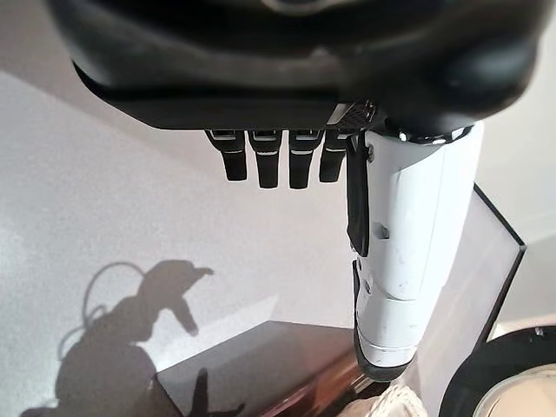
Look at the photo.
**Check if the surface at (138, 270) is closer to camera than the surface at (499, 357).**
no

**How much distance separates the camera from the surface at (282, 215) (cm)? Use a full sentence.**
The surface at (282, 215) has a depth from the camera of 84.1 cm.

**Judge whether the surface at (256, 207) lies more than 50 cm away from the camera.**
yes

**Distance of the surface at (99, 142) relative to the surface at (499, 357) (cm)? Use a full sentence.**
Going straight from the surface at (499, 357) to the surface at (99, 142) covers 94.7 cm.

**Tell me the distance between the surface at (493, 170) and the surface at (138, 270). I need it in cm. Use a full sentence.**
The segment joining the surface at (493, 170) and the surface at (138, 270) has a length of 168.5 cm.

